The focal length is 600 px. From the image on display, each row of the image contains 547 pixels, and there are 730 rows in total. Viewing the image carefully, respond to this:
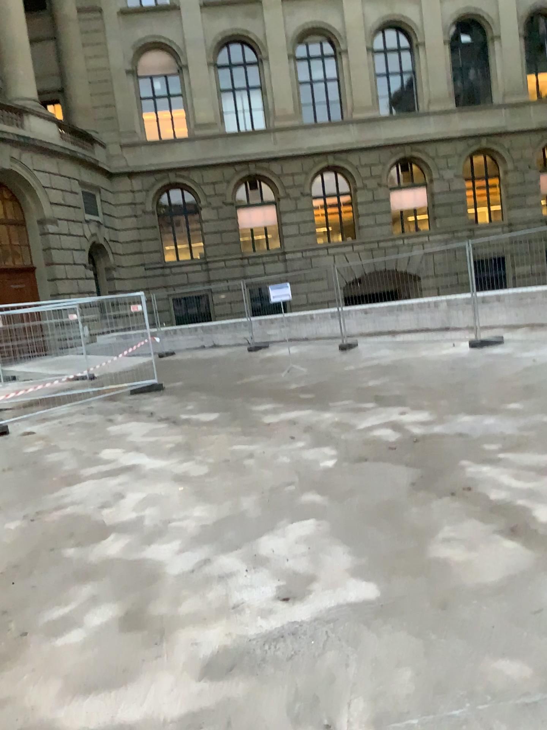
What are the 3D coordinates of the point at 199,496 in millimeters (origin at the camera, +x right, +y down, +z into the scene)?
(-575, 1098, 4773)

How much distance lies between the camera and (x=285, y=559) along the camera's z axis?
337 cm

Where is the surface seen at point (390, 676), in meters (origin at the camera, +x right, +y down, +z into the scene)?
(0.43, 1.17, 2.22)

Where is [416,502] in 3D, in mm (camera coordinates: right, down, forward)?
(948, 954, 3986)

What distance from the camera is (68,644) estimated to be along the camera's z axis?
2.75 metres

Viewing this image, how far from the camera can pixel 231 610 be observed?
286cm

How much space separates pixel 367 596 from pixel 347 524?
0.93m

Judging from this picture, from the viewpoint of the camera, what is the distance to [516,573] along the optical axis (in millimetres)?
2861

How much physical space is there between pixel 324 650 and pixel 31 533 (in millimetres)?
2758

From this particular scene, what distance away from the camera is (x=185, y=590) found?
10.3 ft

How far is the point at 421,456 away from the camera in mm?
4949

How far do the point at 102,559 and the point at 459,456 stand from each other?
277 centimetres

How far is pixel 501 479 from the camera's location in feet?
13.7

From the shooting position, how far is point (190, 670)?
2.43 meters

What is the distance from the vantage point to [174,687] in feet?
7.64
